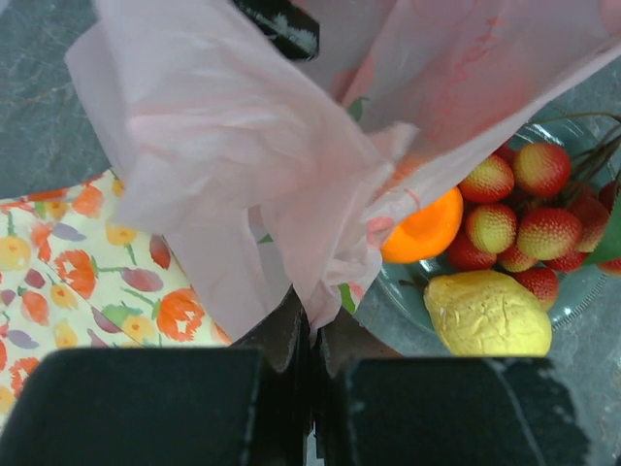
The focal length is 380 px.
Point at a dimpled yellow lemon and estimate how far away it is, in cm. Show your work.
Pixel: (483, 313)
Endpoints: (430, 313), (545, 313)
Apparent size = 545 - 430 = 115 px
Physical size ≈ 7.7 cm
Depth = focal length * physical size / apparent size = 380 * 7.7 / 115 = 25.4 cm
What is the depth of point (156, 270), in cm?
32.0
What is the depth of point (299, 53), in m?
0.205
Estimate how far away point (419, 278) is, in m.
0.321
